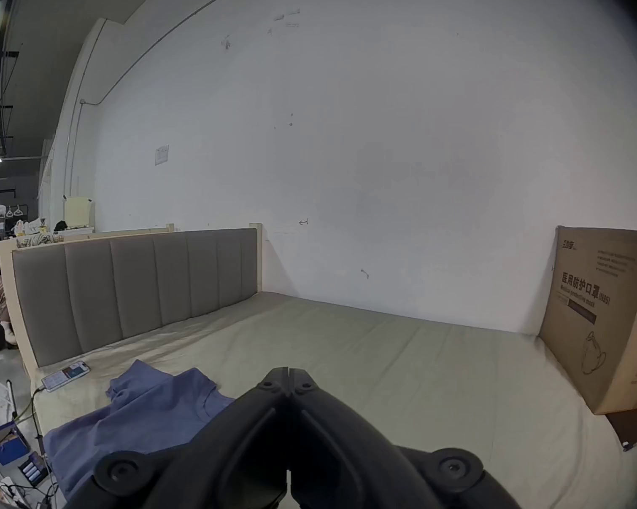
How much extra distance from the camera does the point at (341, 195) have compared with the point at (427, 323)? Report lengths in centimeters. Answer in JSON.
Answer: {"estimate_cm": 18.2}
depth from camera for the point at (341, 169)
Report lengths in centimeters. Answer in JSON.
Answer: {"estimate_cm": 112.3}
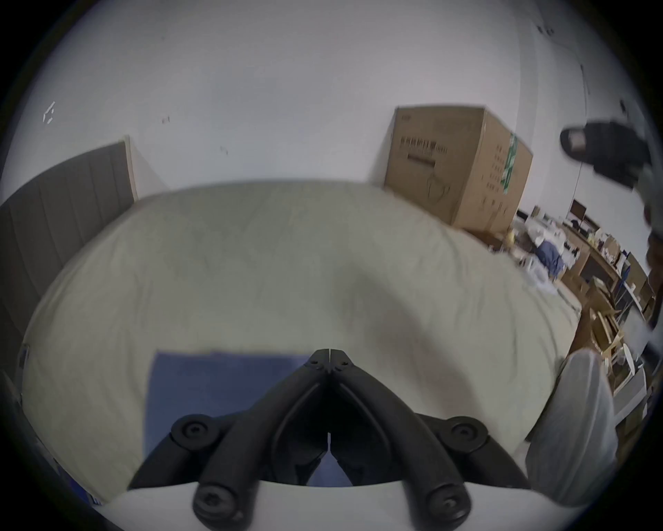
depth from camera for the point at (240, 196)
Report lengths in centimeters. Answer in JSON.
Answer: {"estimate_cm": 66.7}
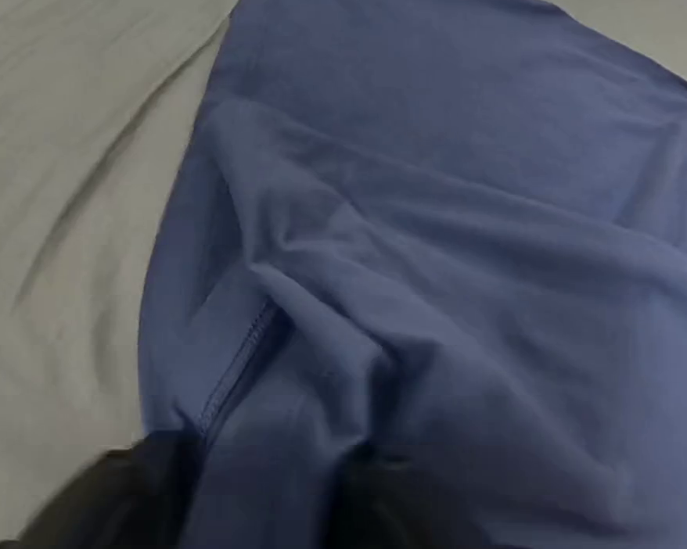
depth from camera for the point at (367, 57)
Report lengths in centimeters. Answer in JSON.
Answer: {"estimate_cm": 19.7}
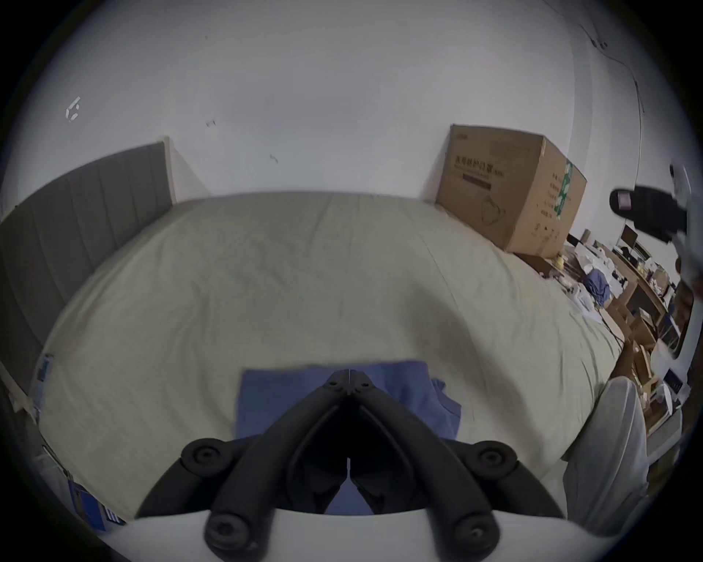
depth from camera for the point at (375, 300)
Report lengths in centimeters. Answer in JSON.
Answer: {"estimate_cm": 36.2}
